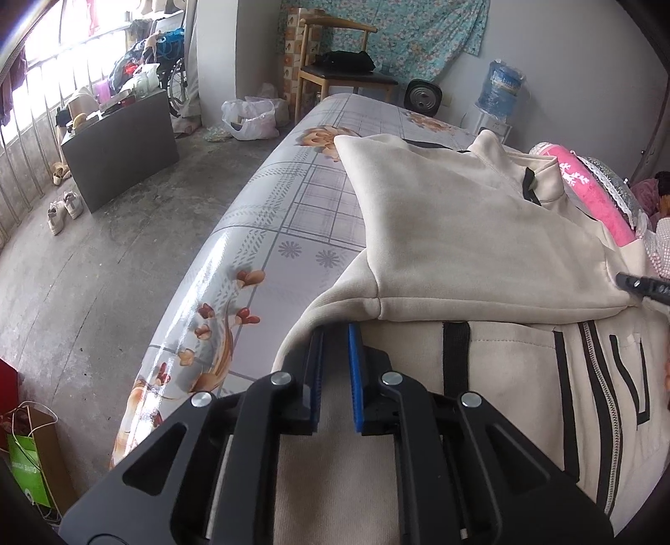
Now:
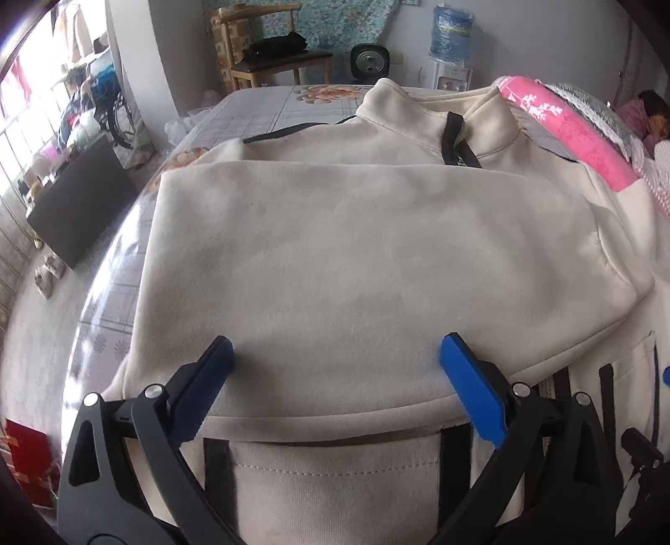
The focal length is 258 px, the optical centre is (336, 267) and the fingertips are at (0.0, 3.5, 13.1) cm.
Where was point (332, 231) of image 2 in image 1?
[482, 216]
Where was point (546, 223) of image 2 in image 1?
[577, 249]
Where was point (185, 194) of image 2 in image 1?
[378, 158]
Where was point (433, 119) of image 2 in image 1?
[517, 169]
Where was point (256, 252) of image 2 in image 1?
[446, 214]
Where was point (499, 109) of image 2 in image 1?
[556, 173]
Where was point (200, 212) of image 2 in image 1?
[398, 176]
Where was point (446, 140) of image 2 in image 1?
[525, 186]
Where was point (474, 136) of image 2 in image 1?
[538, 188]
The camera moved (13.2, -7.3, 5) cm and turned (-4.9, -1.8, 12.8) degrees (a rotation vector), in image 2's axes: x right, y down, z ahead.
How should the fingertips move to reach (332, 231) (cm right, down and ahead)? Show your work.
Match in image 1: (482, 216)
Lens distortion: too large to triangulate
Depth ~ 15.1 cm
Right of the camera = (x - centre x) * depth / focal length = (332 - 336) * 15.1 / 258 = -0.2 cm
Down from the camera = (y - centre y) * depth / focal length = (231 - 267) * 15.1 / 258 = -2.1 cm
From the fingertips = (right, down, depth) - fingertips = (-0.2, -2.1, 15.1) - (0.0, 3.5, 13.1) = (-0.2, -5.6, 2.0) cm
Between the fingers? no
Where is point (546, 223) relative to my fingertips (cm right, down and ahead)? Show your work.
Match in image 1: (577, 249)
Lens distortion: too large to triangulate
Depth ~ 14.8 cm
Right of the camera ~ 16.2 cm
Down from the camera ~ -3.4 cm
From the fingertips = (right, down, depth) - fingertips = (16.2, -3.4, 14.8) - (0.0, 3.5, 13.1) = (16.2, -6.9, 1.7) cm
Between the fingers? no
